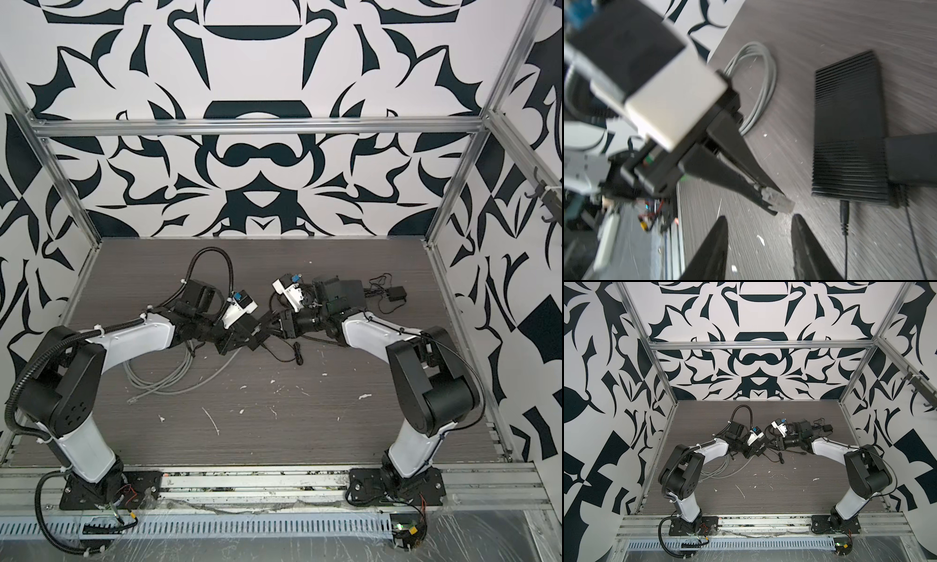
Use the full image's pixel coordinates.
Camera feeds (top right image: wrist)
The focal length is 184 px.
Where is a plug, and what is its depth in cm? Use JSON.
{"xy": [778, 200], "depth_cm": 13.4}
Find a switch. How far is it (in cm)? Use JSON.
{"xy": [849, 133], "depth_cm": 17.7}
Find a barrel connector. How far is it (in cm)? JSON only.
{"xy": [844, 214], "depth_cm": 16.4}
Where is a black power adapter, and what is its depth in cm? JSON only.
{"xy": [932, 159], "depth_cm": 13.1}
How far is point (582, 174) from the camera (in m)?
0.352
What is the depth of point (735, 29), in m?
0.536
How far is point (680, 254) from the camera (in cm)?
34.6
